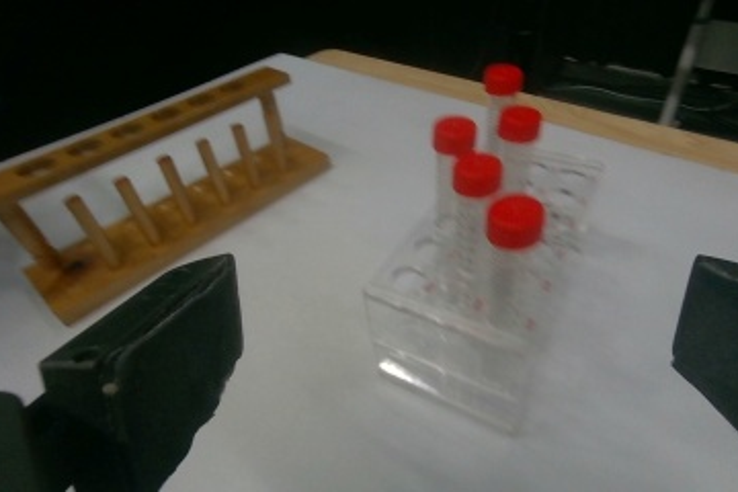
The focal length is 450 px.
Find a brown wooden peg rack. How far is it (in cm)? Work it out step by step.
Pixel: (80, 273)
Edge pixels: (27, 250), (275, 101)
Size in pixels = √((275 − 27)² + (250 − 101)²) = 289 px
Real size ≈ 21.5 cm
Distance = focal length × real size / size in pixels = 450 × 21.5 / 289 = 33.5 cm
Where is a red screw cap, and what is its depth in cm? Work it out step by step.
Pixel: (515, 212)
Edge pixels: (488, 221), (544, 221)
Size in pixels = 544 − 488 = 56 px
Real size ≈ 1.9 cm
Distance = focal length × real size / size in pixels = 450 × 1.9 / 56 = 15.3 cm
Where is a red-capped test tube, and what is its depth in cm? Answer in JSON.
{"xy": [503, 74], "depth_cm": 24.9}
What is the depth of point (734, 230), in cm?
33.0
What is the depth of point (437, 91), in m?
0.59
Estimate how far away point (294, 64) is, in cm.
64.3
